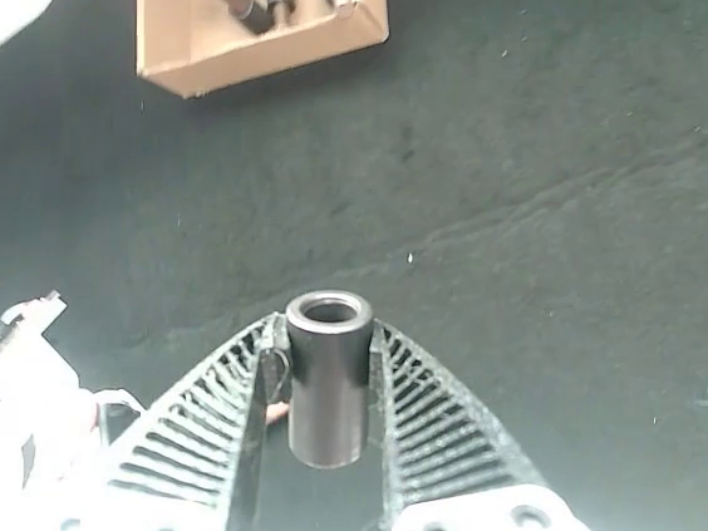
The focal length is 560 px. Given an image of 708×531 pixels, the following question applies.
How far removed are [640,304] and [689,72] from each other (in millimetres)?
107

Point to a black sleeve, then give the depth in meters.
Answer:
(330, 394), 0.129 meters

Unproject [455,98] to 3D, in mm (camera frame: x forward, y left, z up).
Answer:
(302, -54, 90)

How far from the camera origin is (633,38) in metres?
0.27

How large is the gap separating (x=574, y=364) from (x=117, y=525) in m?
0.23

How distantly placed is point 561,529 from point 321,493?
250 millimetres

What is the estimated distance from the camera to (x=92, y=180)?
422 millimetres

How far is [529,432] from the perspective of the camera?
0.27m

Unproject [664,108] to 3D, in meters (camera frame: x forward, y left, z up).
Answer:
(0.257, -0.141, 0.071)

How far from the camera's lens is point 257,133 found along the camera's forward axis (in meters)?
0.36

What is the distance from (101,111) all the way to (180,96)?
0.256ft

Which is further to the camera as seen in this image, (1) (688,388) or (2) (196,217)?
(2) (196,217)

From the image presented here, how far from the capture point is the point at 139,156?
40.2 centimetres

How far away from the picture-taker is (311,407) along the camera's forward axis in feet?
0.43

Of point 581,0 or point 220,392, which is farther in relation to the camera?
point 581,0

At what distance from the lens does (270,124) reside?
1.164ft

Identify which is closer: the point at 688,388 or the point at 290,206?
the point at 688,388

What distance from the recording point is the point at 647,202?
0.26 meters
